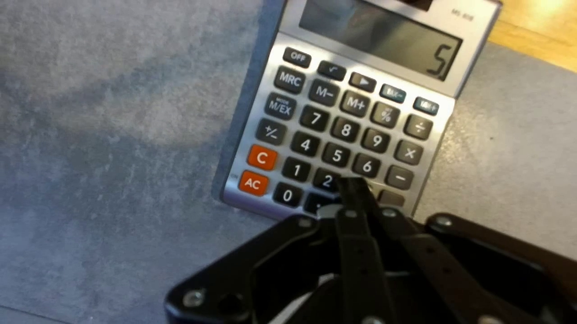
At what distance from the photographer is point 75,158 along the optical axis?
0.178 m

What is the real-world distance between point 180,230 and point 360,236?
0.381ft

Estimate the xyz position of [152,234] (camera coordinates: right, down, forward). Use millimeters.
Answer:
(-76, 39, 183)

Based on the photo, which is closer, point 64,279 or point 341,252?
point 341,252

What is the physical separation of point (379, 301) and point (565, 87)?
0.204 m

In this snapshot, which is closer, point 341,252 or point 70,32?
point 341,252

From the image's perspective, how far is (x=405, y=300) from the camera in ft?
0.282

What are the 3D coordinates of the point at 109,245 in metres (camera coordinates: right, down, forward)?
(-0.099, 0.045, 0.182)

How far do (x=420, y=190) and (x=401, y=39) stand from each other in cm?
8.0

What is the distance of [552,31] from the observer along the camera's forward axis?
19.7cm

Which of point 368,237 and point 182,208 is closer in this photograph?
point 368,237

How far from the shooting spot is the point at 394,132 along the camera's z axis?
176 millimetres

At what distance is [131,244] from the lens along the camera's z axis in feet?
0.598

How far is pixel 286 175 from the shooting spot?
173mm

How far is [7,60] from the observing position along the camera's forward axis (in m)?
0.175

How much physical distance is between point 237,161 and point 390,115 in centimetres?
8.3

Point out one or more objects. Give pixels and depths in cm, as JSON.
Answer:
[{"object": "calculator", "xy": [288, 121], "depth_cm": 17.2}]

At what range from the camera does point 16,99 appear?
17.6cm
